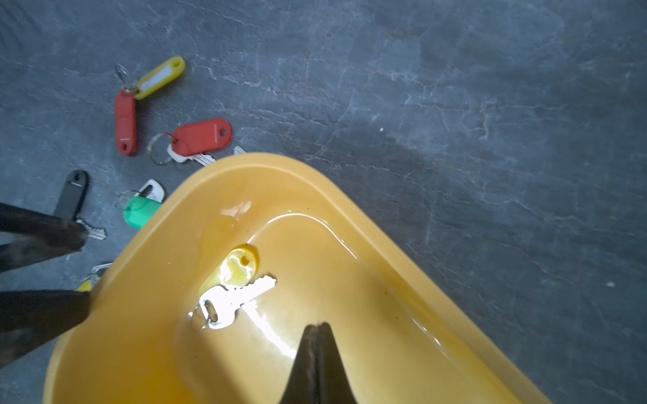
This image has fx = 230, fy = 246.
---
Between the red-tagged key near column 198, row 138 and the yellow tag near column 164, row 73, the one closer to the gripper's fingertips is the red-tagged key.
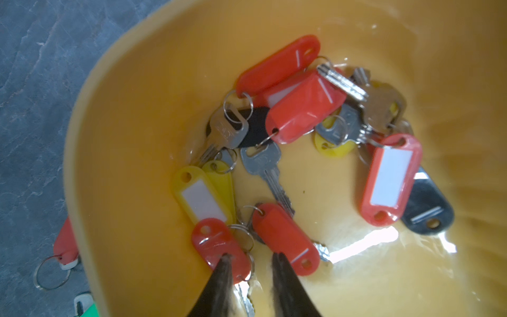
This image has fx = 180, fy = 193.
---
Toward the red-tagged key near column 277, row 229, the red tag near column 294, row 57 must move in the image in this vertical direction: down.
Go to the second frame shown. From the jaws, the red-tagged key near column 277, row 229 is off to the right as seen in the photo.
